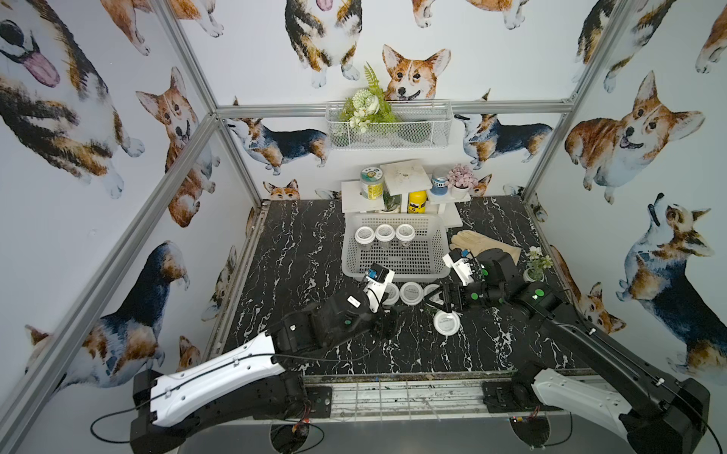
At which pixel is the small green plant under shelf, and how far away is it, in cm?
(391, 202), 112.1 cm
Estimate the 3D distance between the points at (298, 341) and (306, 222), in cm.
75.3
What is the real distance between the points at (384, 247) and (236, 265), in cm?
57.3
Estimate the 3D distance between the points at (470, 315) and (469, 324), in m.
0.032
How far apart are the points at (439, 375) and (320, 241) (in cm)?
61.8
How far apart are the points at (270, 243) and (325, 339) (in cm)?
71.6
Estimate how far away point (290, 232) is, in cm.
113.5
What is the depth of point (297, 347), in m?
0.459
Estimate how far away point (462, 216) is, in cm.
118.1
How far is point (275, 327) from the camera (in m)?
0.482
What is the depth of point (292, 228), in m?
1.149
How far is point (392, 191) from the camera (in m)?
0.948
